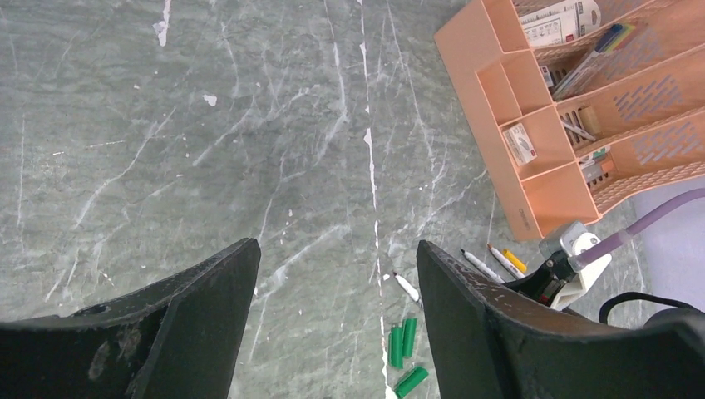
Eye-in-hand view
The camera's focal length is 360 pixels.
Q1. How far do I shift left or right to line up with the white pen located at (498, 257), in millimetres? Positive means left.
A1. -203

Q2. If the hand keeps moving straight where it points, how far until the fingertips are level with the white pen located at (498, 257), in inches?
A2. 6.6

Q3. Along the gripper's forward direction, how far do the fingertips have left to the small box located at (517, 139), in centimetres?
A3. 30.1

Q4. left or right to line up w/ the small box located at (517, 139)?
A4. right

